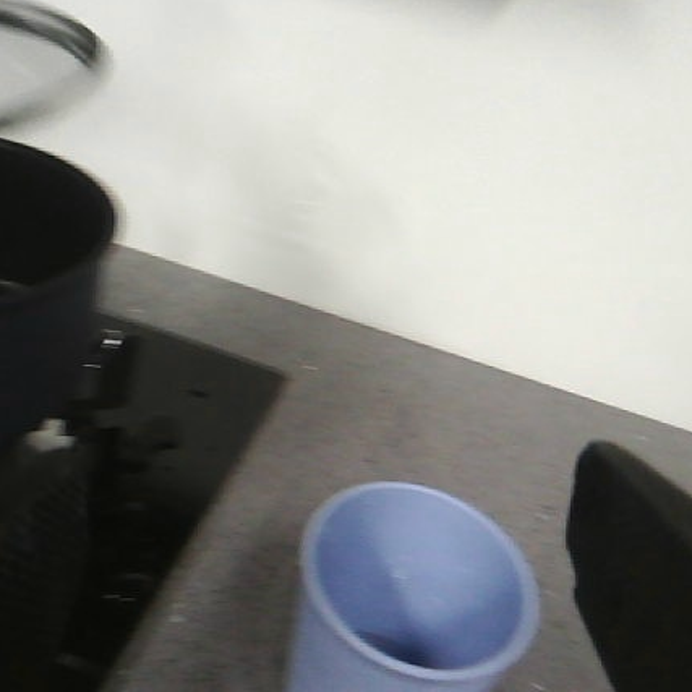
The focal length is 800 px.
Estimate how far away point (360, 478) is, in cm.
47.7
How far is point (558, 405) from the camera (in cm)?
59.1
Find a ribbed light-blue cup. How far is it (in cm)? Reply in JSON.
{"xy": [418, 602], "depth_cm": 32.8}
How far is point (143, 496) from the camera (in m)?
0.421
